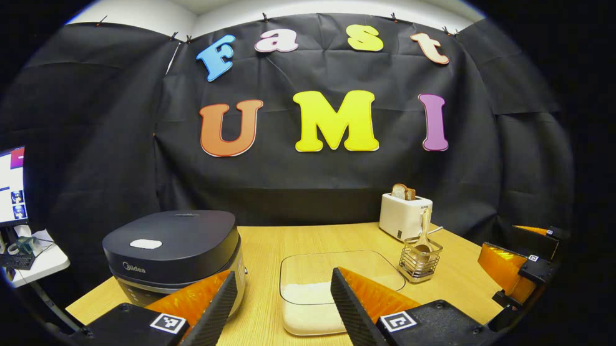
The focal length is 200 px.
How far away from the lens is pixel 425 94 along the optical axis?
27.43 inches

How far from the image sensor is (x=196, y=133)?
800 millimetres

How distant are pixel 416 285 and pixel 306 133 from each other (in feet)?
2.254

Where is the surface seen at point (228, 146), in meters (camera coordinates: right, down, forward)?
(-0.334, -0.132, 0.793)

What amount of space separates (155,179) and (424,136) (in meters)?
1.260

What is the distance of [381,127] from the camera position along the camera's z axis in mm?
744

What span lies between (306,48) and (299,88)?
270 mm

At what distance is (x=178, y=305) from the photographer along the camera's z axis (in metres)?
0.066

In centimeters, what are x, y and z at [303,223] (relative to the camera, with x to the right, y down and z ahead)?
(-1.8, 23.6, 79.2)

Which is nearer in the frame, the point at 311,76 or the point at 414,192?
the point at 414,192

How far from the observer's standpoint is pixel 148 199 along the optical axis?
727mm

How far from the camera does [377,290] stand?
0.094 m

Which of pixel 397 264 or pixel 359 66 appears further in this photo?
pixel 359 66

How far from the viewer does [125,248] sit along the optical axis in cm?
14.2

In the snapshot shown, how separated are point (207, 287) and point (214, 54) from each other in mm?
1202

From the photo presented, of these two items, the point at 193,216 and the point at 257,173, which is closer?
the point at 193,216

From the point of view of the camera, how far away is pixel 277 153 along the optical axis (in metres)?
0.784

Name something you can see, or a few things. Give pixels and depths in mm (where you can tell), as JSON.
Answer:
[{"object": "rice cooker", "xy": [173, 257], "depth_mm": 154}, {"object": "chopstick holder", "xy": [419, 264], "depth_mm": 322}, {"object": "clear container", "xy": [319, 288]}, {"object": "toaster", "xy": [404, 216], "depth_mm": 562}, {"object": "wooden counter", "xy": [263, 337], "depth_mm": 191}]
